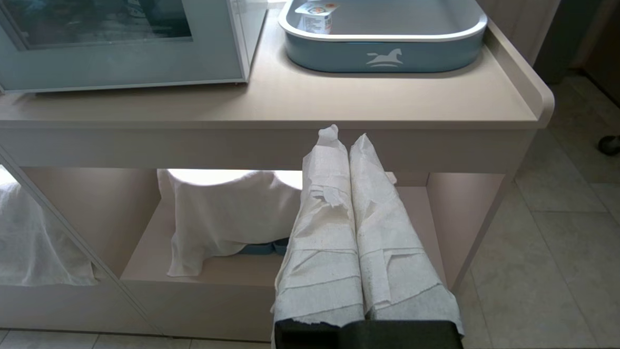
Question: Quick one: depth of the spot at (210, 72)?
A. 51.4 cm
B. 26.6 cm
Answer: A

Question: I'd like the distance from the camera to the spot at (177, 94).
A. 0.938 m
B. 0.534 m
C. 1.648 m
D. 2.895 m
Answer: B

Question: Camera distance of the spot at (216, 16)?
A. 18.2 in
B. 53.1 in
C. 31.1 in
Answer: A

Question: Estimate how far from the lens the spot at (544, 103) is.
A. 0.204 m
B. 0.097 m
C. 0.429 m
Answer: C

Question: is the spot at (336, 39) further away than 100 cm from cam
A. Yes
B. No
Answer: B

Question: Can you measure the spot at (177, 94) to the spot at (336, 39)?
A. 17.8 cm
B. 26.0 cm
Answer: B

